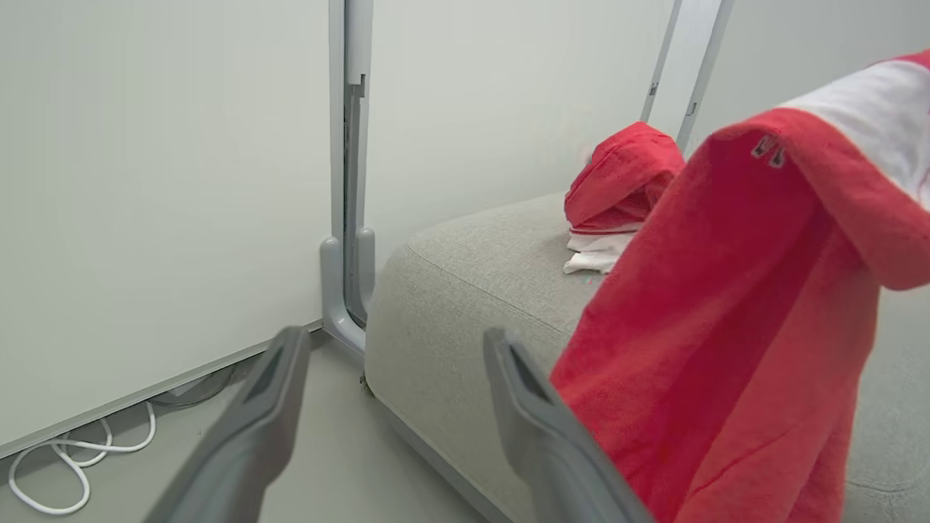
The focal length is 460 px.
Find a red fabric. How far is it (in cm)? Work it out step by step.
Location: (618, 187)
Opposite edges: (583, 233), (658, 132)
Apparent span = sqrt((658 - 583)^2 + (233 - 132)^2) = 126 px
Physical span ≈ 11.6 cm
Distance = focal length * physical span / apparent span = 460 * 11.6 / 126 = 42.3 cm
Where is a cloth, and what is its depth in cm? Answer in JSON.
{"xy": [827, 198], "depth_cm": 13.7}
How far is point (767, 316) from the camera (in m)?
0.174
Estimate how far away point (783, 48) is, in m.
1.095
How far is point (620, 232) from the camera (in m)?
0.469
